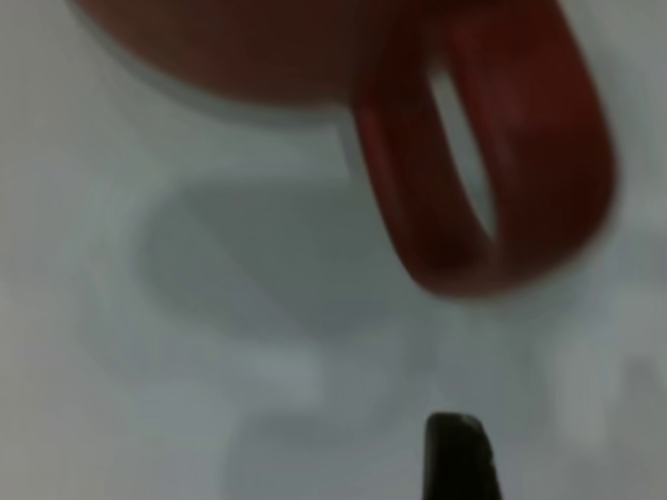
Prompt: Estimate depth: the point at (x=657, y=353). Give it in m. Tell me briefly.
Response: From the lens, the point at (x=657, y=353) is about 0.147 metres away.

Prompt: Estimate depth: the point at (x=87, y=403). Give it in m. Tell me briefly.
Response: From the lens, the point at (x=87, y=403) is about 0.129 metres away.

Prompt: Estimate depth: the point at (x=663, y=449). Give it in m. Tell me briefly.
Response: From the lens, the point at (x=663, y=449) is about 0.148 metres away.

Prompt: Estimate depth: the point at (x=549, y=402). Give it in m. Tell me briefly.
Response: From the lens, the point at (x=549, y=402) is about 0.144 metres away.

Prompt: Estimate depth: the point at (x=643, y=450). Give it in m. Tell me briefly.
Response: From the lens, the point at (x=643, y=450) is about 0.148 metres away.

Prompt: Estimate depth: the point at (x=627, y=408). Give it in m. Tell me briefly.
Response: From the lens, the point at (x=627, y=408) is about 0.147 metres away.

